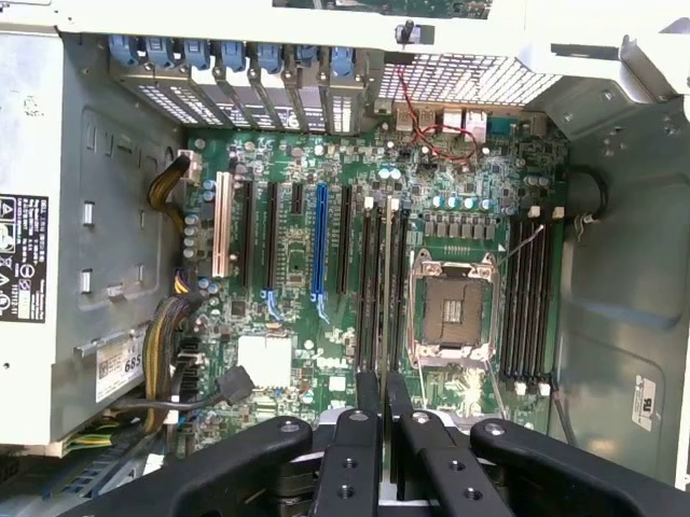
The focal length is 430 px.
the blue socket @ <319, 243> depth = 34.8cm
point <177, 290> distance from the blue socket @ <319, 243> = 11.6cm
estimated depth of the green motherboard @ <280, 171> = 35.2cm
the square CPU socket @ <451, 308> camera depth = 35.8cm
